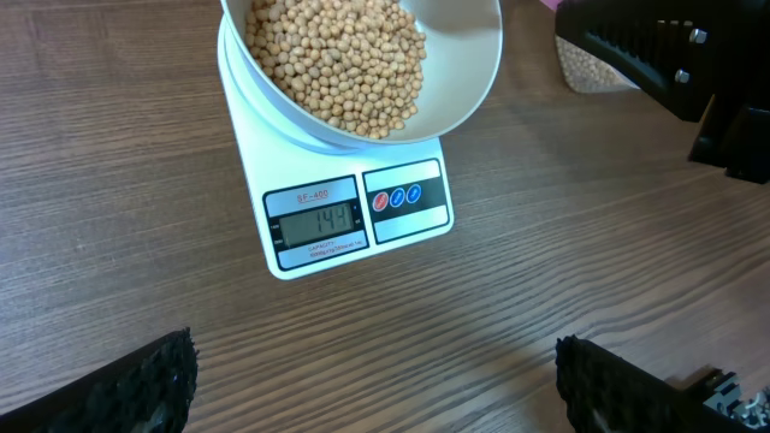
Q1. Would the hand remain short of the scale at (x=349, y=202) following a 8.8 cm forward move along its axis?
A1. Yes

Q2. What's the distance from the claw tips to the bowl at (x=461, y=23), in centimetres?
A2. Looks like 24.8 cm.

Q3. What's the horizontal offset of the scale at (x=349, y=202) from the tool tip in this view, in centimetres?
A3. From here, 2.7 cm left.

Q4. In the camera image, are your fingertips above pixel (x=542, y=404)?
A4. Yes.

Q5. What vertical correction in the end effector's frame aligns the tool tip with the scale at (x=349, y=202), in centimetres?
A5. Move 4.4 cm down.

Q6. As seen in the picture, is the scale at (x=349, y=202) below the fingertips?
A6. No.

